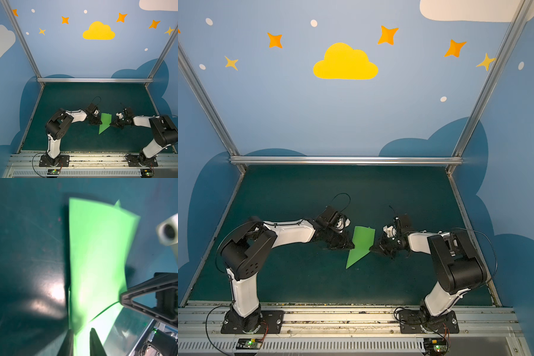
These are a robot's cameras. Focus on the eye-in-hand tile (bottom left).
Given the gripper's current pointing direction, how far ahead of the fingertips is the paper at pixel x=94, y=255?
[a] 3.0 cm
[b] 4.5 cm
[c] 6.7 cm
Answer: [a]
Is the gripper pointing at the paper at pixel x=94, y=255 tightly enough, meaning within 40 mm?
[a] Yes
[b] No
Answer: [b]
